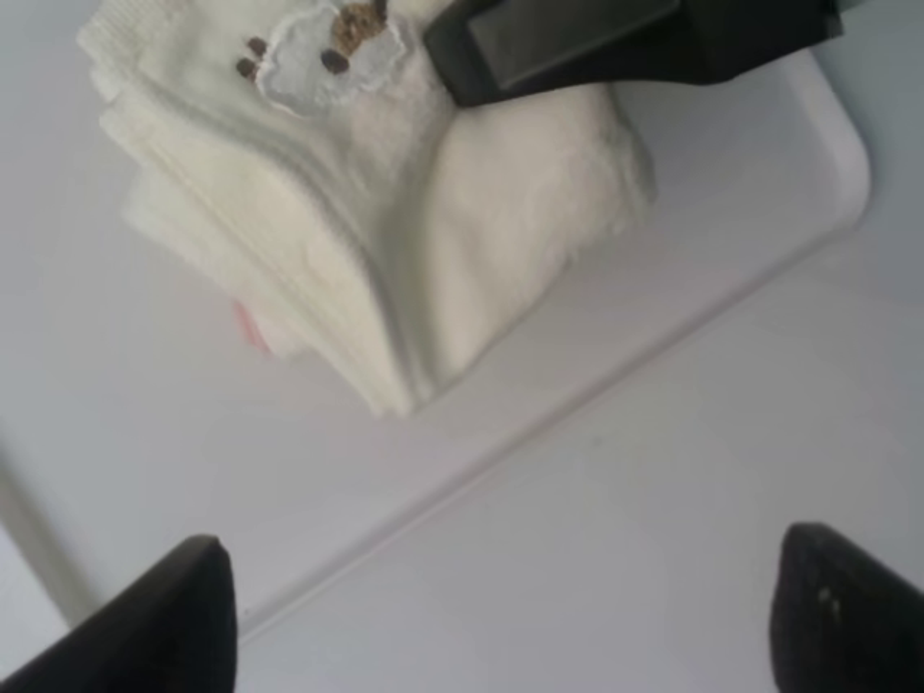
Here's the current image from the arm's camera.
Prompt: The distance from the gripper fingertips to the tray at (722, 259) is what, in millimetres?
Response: 282 millimetres away.

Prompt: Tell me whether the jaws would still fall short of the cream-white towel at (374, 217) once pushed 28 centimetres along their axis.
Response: Nope.

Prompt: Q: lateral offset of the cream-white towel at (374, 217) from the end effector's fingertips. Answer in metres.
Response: Just about 0.032 metres left.

